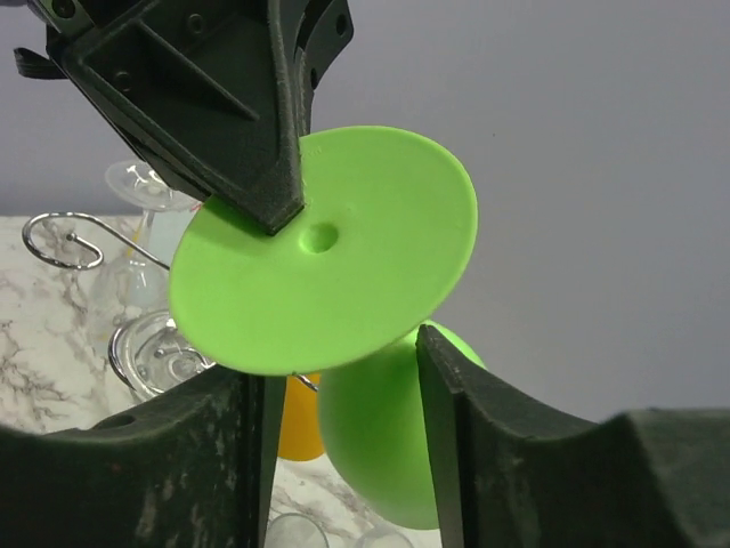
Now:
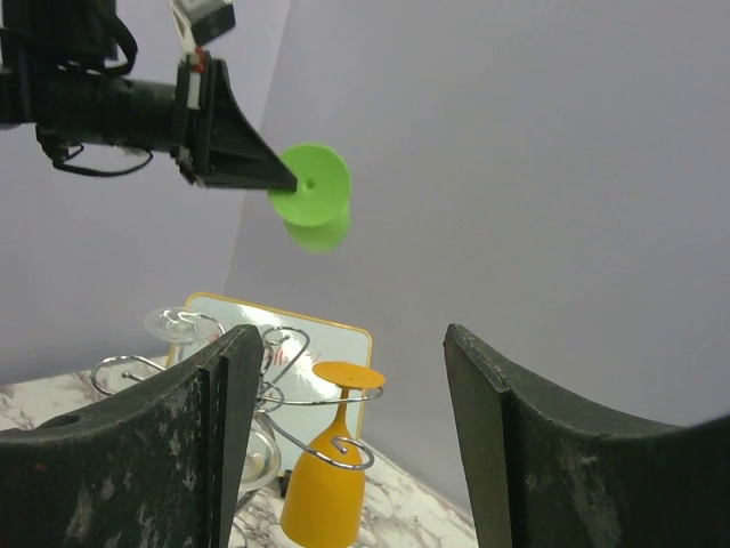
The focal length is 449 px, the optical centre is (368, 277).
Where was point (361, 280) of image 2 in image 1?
hidden
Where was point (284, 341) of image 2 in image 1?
hidden
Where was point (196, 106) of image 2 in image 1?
moved
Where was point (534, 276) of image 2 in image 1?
[562, 207]
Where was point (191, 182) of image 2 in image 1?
moved
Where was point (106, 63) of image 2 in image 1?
moved
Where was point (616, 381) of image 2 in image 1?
[617, 334]
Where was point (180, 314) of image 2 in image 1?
[154, 173]
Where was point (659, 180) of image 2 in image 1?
out of view
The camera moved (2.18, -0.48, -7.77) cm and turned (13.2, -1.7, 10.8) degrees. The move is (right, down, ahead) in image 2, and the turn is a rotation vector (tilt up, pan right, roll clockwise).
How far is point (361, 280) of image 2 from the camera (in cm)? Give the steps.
In image 1: hidden, so can't triangulate
Depth by eye ~ 93.3 cm
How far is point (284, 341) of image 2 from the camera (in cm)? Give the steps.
In image 1: hidden, so can't triangulate
Depth by eye ~ 81.3 cm
